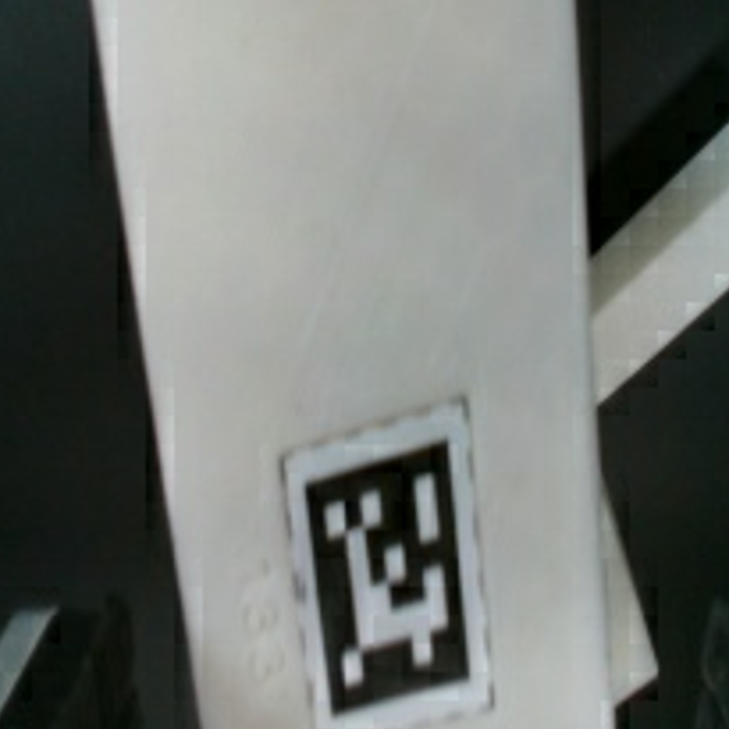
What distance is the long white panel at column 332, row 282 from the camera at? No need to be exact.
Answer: Maybe 7 centimetres.
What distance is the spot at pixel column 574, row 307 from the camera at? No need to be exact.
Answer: Maybe 7 centimetres.
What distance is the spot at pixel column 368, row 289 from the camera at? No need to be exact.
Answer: Maybe 7 centimetres.
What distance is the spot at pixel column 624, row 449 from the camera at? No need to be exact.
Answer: Maybe 25 centimetres.
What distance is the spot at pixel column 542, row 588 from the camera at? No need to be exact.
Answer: Maybe 8 centimetres.
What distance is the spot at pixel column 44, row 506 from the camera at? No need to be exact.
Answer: Maybe 29 centimetres.
